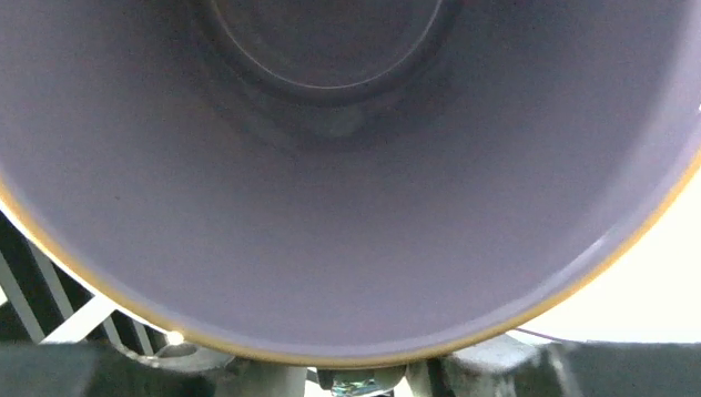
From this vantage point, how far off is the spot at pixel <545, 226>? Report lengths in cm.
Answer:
7.5 cm from the camera.
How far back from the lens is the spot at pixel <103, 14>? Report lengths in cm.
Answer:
About 8.2 cm from the camera.
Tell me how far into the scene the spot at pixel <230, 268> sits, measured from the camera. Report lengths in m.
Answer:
The camera is 0.074 m from the spot at pixel <230, 268>.
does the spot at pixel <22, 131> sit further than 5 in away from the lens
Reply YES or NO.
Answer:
NO.
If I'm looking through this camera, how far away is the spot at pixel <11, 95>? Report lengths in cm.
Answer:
6.1 cm or so.
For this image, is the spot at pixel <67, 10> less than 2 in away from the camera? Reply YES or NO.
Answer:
NO.
